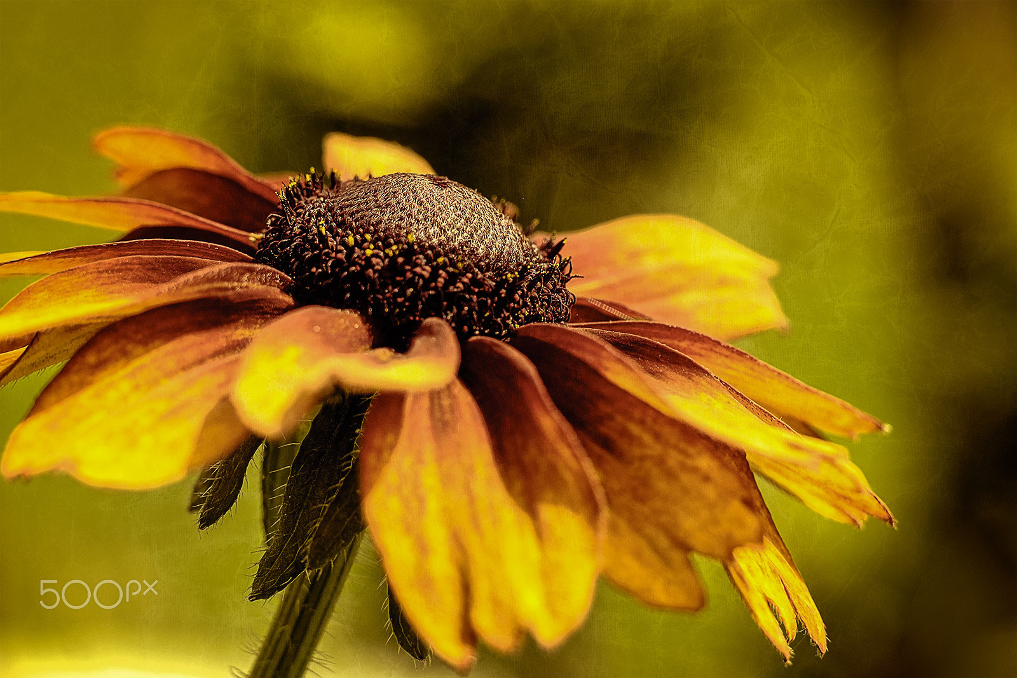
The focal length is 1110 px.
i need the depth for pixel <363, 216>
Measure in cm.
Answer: 8.9 cm
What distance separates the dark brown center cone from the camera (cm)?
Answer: 8.7 cm
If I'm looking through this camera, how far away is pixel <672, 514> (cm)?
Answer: 7.3 cm
